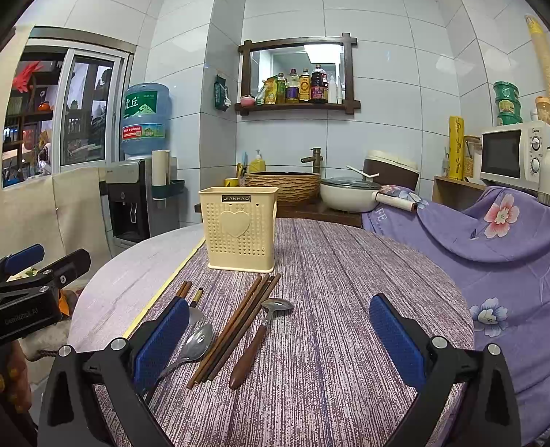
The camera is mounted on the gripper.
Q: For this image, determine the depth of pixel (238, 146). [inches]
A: 56.4 in
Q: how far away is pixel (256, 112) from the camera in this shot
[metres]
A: 1.337 m
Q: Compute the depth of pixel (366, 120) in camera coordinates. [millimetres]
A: 1159 mm
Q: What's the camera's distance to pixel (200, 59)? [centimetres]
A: 93.7 cm
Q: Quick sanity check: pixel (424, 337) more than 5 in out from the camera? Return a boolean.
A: false
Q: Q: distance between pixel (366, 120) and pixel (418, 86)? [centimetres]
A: 44.8 cm
